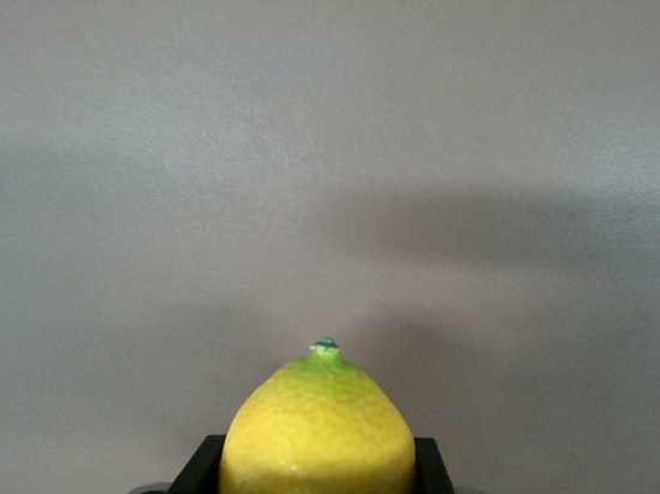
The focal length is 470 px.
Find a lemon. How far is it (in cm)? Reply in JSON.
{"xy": [317, 465], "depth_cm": 12.0}
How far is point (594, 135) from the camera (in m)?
0.20
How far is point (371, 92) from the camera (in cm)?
19.9
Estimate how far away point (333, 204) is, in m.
0.21
